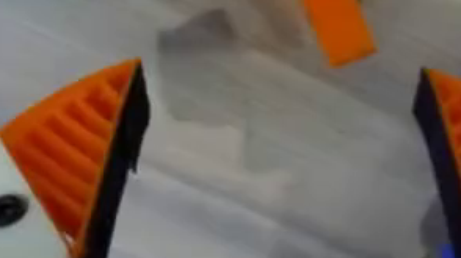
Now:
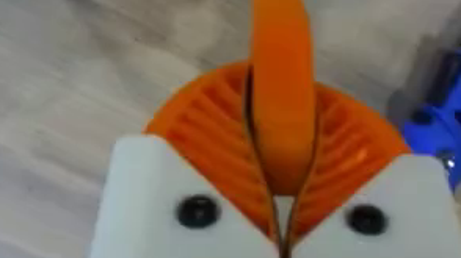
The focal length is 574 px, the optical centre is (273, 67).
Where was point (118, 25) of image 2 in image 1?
[192, 18]
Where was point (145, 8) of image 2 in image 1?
out of view
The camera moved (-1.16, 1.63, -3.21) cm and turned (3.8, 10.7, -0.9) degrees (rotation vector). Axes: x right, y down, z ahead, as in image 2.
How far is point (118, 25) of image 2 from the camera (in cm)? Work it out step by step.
Same point in image 1: (192, 18)
Lens distortion: small
Corrected for the turn = (192, 18) rotated by (-3.8, -10.7, 0.9) degrees = (79, 53)
Parallax in x = 79 − 118 = -39 px
Pixels from centre = 79 − 273 = -194 px
Depth = (focal length × move right − pixels from centre × move ahead) ÷ parallax = (574 × (-1.16) − (-194) × (-3.21)) ÷ (-39) = (-665.84 − 622.74) ÷ (-39) = -1288.58 ÷ (-39) = 33.0 cm
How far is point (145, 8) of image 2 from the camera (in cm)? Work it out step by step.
Same point in image 1: out of view, so can't triangulate
Estimated depth ≈ 33.4 cm
